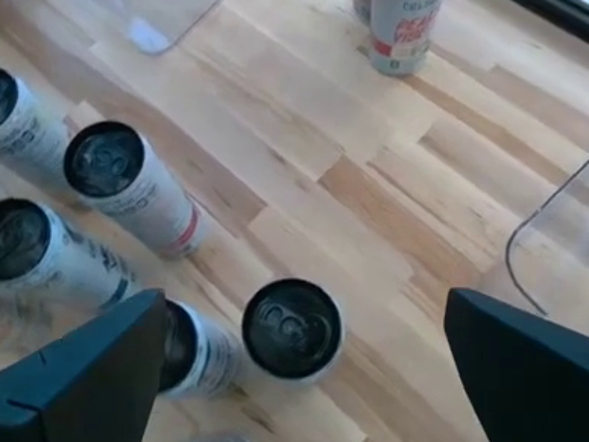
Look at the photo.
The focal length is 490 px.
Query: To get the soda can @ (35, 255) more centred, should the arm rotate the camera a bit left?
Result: Yes.
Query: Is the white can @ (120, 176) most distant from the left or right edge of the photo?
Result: Right.
